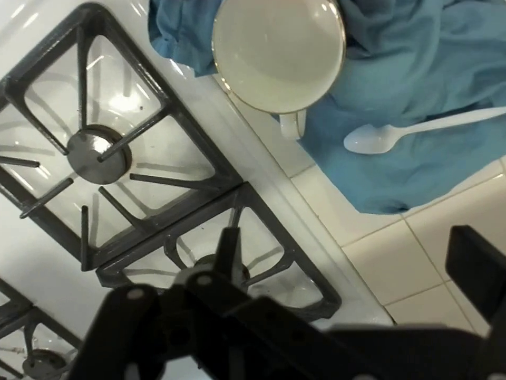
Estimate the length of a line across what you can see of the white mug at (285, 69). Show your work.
Actual span ~ 8.7 cm
Edge pixels: (217, 69), (340, 69)
Span in the image = 340 - 217 = 123 px
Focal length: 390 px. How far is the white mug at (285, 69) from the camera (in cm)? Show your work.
Distance = focal length * actual span / span in the image = 390 * 8.7 / 123 = 27.6 cm
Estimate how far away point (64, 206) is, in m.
0.496
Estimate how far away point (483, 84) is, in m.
0.341
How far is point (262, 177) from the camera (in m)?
0.437
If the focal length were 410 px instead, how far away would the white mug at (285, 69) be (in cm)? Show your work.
Distance = focal length * actual span / span in the image = 410 * 8.7 / 123 = 29.0 cm
